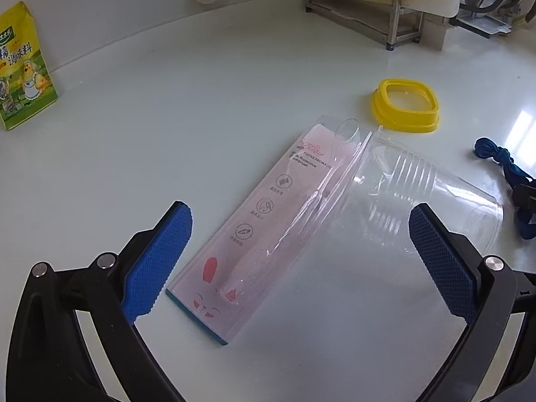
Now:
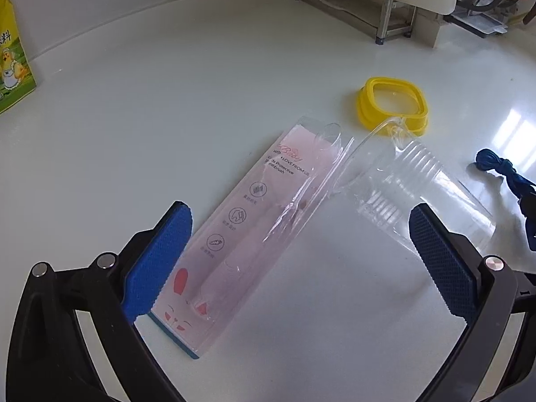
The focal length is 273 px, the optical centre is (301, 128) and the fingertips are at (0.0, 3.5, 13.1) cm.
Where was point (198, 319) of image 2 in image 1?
[227, 305]
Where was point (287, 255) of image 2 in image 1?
[313, 241]
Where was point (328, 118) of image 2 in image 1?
[346, 115]
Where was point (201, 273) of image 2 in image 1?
[230, 260]
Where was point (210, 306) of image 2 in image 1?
[239, 292]
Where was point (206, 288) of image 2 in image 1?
[236, 275]
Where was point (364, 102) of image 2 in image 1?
[378, 101]
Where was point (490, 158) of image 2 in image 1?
[487, 147]
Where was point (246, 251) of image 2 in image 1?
[274, 238]
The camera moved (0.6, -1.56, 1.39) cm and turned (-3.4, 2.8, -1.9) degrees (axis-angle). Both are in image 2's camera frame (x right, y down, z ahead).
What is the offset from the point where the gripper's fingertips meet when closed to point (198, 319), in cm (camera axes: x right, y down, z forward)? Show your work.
In image 1: (227, 305)
Lens distortion: too large to triangulate
Estimated depth ≈ 11.6 cm
Right of the camera ≈ -5.7 cm
Down from the camera ≈ 10.6 cm
Offset = (right, down, depth) - fingertips = (-5.7, 10.6, 11.6) - (0.0, 3.5, 13.1) = (-5.7, 7.1, -1.5) cm
Would closing now pinch that exact spot? no
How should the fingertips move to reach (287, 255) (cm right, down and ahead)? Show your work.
In image 1: (313, 241)
Lens distortion: too large to triangulate
Estimated depth ≈ 15.6 cm
Right of the camera ≈ -0.9 cm
Down from the camera ≈ 7.9 cm
Offset = (right, down, depth) - fingertips = (-0.9, 7.9, 15.6) - (0.0, 3.5, 13.1) = (-0.9, 4.4, 2.5) cm
Would closing now pinch that exact spot? no
